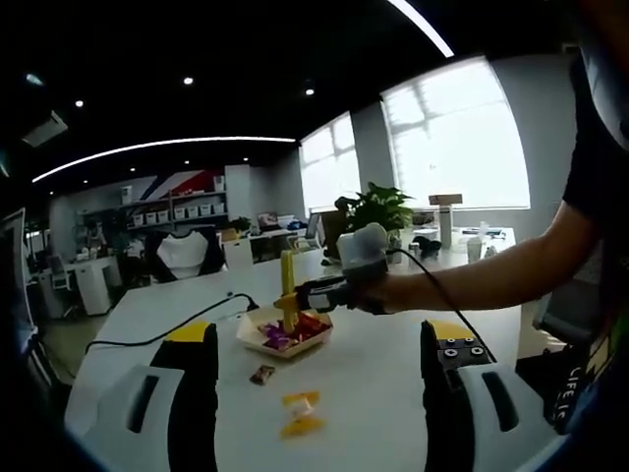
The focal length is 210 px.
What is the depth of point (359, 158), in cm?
295.5
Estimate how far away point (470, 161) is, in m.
1.688
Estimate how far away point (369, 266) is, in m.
0.273
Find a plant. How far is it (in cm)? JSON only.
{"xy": [380, 206], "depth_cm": 87.3}
